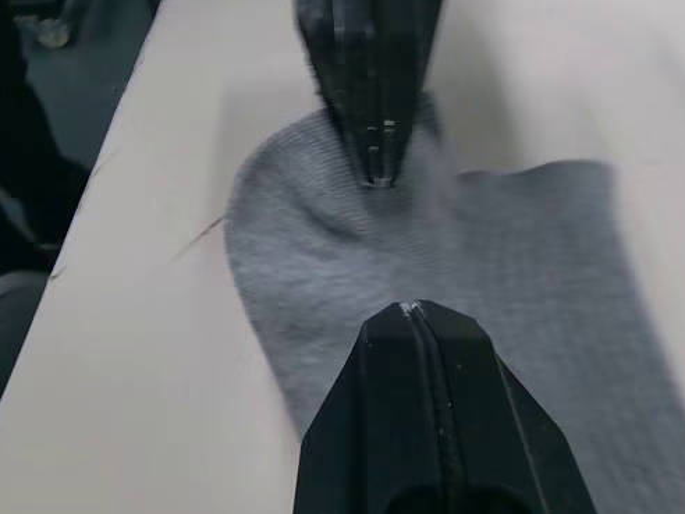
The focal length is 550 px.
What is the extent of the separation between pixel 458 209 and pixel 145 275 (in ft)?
0.267

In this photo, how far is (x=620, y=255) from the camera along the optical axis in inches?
5.18

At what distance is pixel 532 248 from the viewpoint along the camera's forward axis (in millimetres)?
132

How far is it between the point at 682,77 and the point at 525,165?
2.90 inches

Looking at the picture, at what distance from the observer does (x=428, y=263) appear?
12.6 cm

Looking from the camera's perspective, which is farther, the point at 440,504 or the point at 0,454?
the point at 0,454

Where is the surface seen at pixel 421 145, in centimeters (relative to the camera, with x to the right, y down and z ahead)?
(2.0, -2.8, 13.9)

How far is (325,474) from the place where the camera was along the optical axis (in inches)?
2.38

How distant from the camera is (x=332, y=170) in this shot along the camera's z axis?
0.413 ft

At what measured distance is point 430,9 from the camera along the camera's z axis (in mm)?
107

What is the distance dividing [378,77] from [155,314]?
0.252 feet

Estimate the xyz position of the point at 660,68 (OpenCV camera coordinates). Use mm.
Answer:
(105, -62, 174)

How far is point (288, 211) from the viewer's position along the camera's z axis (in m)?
0.127

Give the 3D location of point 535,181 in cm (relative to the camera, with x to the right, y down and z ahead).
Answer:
(5.2, -2.0, 14.4)

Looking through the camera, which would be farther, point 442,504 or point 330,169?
point 330,169

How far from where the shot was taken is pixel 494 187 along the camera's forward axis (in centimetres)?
14.3

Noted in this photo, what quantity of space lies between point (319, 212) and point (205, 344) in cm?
4.0

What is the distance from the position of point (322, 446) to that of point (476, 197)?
0.307 ft

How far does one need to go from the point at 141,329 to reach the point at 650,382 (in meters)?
0.116

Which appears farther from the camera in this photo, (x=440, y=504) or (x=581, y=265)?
(x=581, y=265)

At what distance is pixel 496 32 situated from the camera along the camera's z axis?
182 mm
